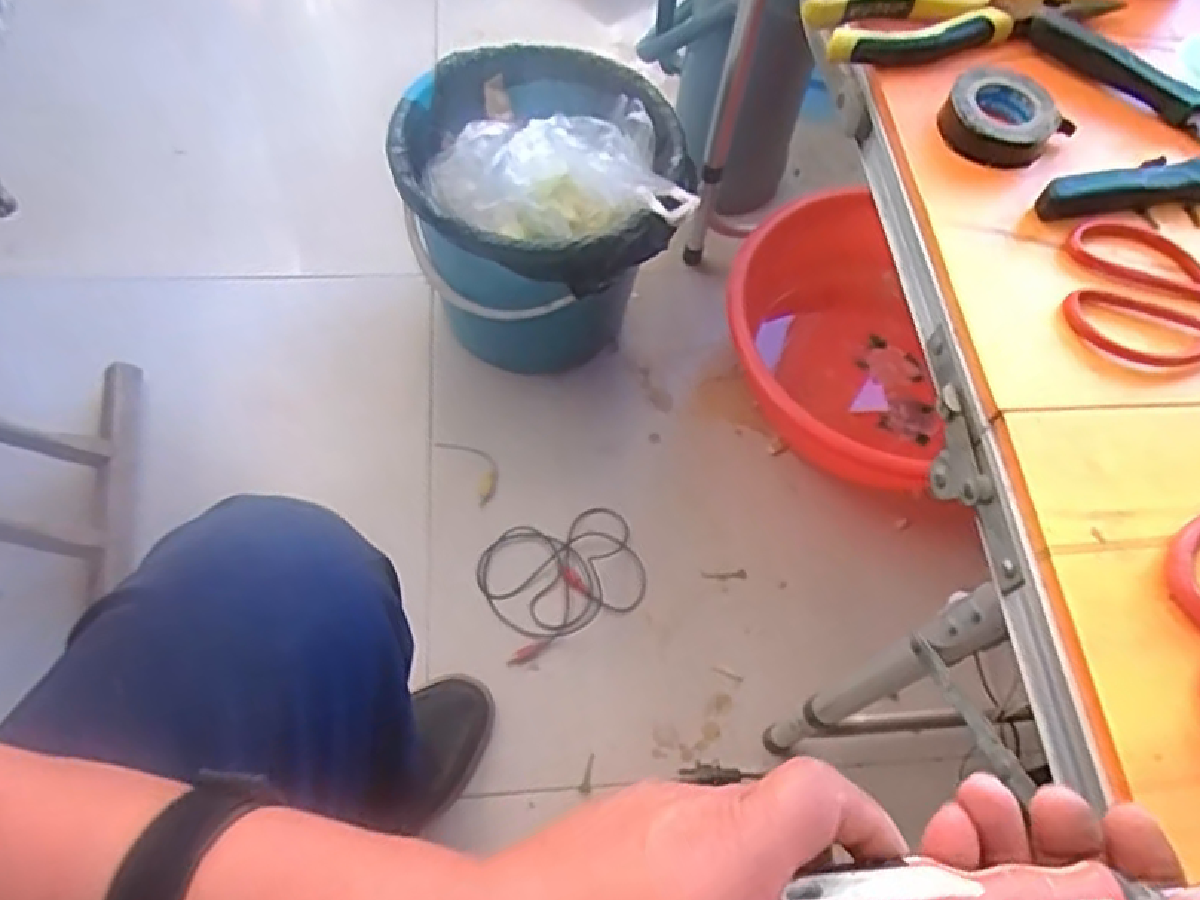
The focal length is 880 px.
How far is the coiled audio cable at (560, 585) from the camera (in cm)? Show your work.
Edge pixels: (480, 593), (631, 530)
True span ≈ 16.5 cm
Span in the image = √((631 - 480)² + (593 - 530)²) = 164 px
Distance = focal length × true span / span in the image = 880 × 16.5 / 164 = 88.5 cm
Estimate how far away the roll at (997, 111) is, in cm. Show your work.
Edge pixels: (936, 126), (1075, 126)
True span ≈ 7.0 cm
Span in the image = 1075 - 936 = 139 px
Distance = focal length × true span / span in the image = 880 × 7.0 / 139 = 44.3 cm
